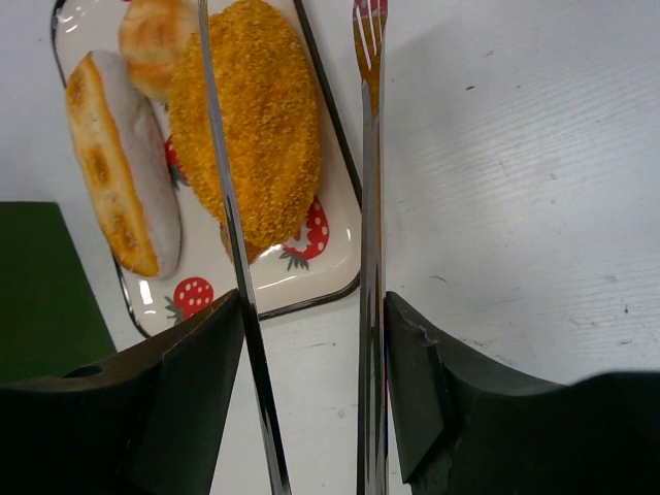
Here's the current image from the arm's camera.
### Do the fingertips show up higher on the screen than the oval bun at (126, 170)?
No

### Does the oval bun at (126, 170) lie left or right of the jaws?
Left

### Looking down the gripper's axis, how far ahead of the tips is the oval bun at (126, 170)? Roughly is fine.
18 cm

